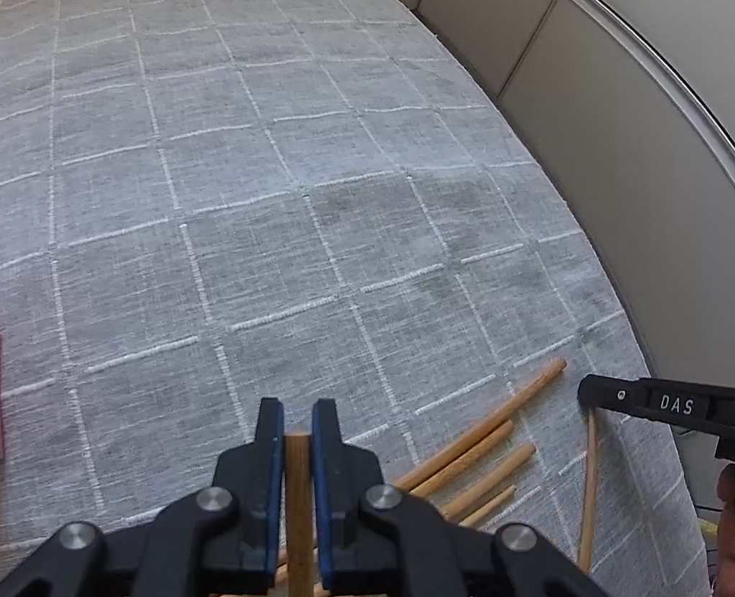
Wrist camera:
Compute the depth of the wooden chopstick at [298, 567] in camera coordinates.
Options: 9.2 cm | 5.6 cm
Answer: 9.2 cm
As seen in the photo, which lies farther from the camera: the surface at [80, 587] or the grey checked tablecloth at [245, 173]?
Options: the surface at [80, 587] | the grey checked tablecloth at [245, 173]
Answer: the grey checked tablecloth at [245, 173]
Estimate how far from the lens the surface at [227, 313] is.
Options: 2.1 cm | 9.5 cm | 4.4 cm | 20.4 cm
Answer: 20.4 cm
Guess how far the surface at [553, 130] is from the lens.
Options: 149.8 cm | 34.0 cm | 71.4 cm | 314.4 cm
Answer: 71.4 cm
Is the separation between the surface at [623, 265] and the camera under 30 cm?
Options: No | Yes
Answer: No
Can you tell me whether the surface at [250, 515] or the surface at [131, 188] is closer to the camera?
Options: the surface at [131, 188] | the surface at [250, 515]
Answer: the surface at [250, 515]
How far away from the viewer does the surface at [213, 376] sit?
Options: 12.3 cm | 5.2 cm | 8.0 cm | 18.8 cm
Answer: 18.8 cm
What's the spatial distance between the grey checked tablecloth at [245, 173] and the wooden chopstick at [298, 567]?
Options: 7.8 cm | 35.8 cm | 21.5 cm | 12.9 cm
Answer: 21.5 cm
